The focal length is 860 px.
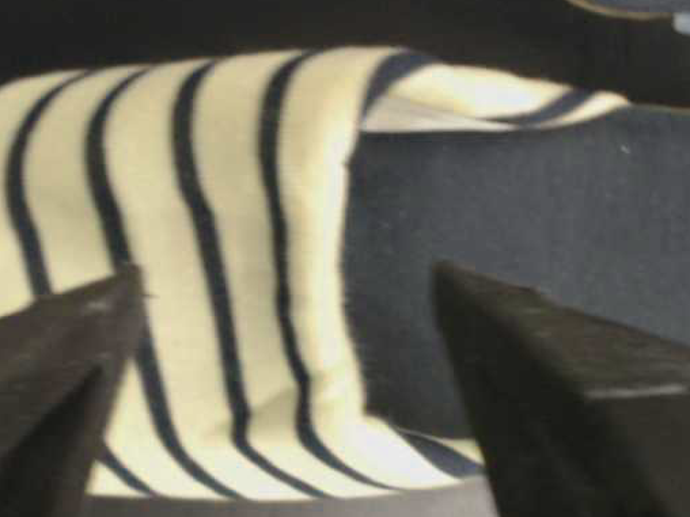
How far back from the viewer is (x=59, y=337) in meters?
0.118

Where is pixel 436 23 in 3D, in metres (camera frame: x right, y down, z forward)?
(0.021, -0.054, 0.198)

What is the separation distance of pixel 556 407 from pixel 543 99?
10.6 centimetres

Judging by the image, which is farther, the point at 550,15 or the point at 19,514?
the point at 550,15

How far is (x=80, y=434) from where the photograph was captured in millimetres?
134

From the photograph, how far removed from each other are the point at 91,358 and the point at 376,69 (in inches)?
3.03

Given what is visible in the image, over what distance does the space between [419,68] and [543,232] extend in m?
0.055

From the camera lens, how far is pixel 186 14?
0.199 metres

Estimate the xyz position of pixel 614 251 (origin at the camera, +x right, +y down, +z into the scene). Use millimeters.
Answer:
(62, -2, 200)

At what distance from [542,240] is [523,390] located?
93mm

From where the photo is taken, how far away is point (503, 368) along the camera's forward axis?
123mm

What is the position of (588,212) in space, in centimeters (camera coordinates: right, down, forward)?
(5.5, -1.1, 19.9)

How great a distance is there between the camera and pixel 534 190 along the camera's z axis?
0.651ft

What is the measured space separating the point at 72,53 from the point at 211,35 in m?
0.034

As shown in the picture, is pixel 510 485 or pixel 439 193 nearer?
pixel 510 485

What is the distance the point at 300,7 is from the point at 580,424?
135 millimetres

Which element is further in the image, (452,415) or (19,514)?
(452,415)

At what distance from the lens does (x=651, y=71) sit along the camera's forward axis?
0.200 meters

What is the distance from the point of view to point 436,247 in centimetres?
20.2

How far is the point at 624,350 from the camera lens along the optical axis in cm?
10.5

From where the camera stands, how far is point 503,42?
200 millimetres
